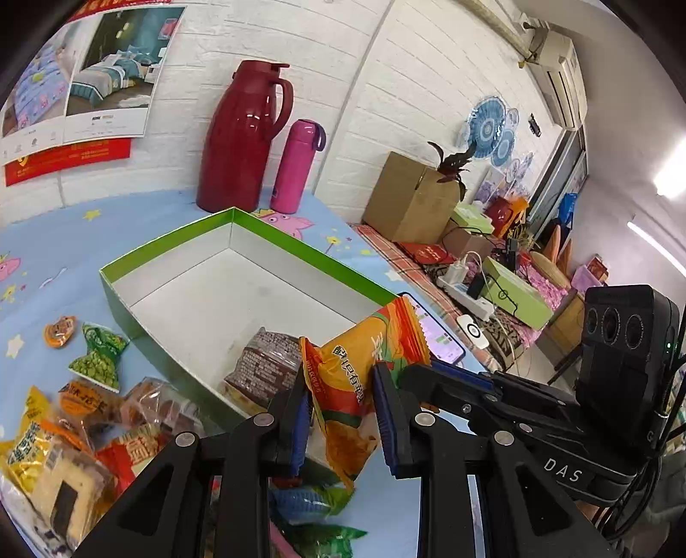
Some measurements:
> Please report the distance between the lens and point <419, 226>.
Approx. 79.5cm
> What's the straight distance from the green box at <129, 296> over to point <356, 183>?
Approx. 68.1cm
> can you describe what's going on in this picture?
a black gripper is holding a shiny wrapped snack over an open box on a table with a light blue patterned cloth. more wrapped snacks are piled to the left, and two flasks stand by a white brick wall. the background is a cluttered room with cardboard and other boxes, plates on the wall and bright ceiling lights.
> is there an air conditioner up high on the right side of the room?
yes, there is
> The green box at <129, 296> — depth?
Approx. 22.4cm
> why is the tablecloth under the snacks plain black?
it isn't black, it's light blue with little stars and other patterns on it.
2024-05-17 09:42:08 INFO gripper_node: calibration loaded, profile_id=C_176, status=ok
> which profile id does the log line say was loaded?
C_176
